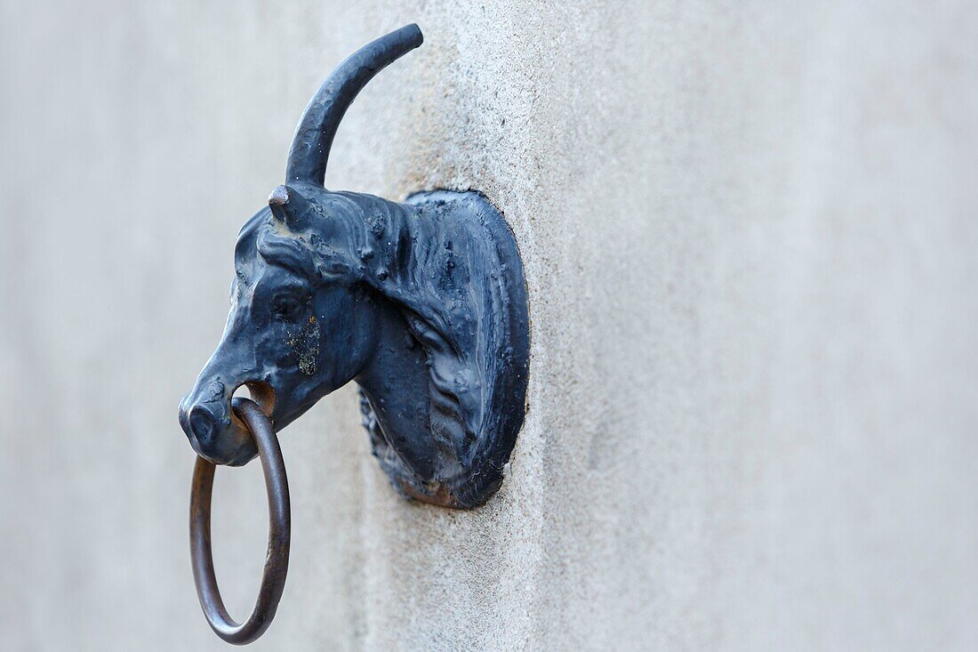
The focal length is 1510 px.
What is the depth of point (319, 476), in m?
0.802
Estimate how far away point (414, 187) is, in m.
0.701
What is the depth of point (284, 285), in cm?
59.8
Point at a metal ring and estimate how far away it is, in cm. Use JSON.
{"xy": [274, 534], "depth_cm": 58.8}
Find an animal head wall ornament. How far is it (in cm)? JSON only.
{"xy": [374, 314], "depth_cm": 63.7}
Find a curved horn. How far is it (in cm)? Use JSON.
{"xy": [340, 100], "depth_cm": 61.7}
